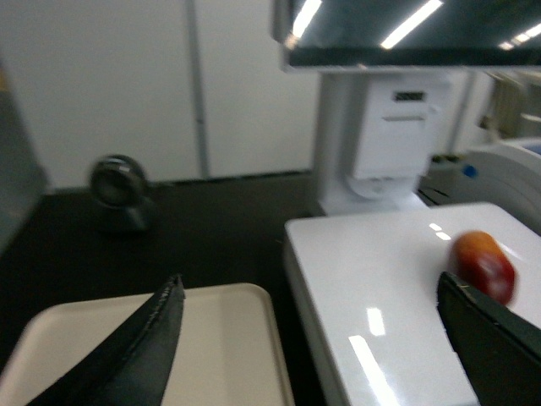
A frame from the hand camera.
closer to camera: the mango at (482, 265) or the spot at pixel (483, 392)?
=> the spot at pixel (483, 392)
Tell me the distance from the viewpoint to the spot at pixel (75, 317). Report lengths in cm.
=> 44.2 cm
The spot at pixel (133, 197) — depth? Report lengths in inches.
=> 22.6 in
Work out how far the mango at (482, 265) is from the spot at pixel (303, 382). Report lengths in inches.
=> 9.1 in
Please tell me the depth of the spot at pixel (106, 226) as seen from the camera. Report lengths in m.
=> 0.585 m
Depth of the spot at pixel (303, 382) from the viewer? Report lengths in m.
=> 0.379 m
